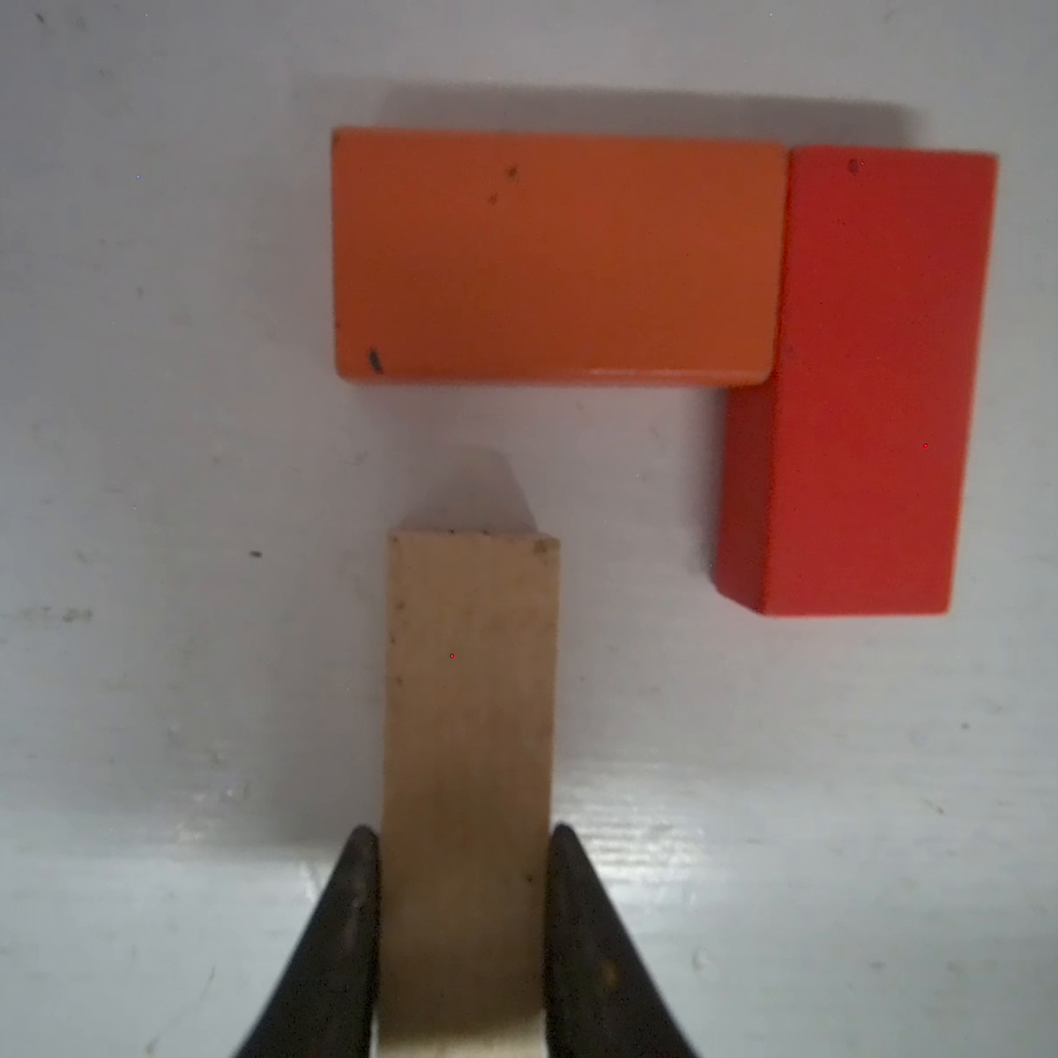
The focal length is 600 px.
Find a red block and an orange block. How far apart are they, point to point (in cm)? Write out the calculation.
Red block: pixel (846, 438), depth: about 8.3 cm
Orange block: pixel (529, 258), depth: about 7.8 cm
Offset across the image: about 5.0 cm
Depth offset = 8.3 - 7.8 = 0.5 cm
Total distance = sqrt(offset across the image^2 + depth offset^2) = sqrt(5.0^2 + 0.5^2) = 5.0 cm
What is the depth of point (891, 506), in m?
0.084
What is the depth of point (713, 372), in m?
0.082
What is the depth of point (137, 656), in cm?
9.8
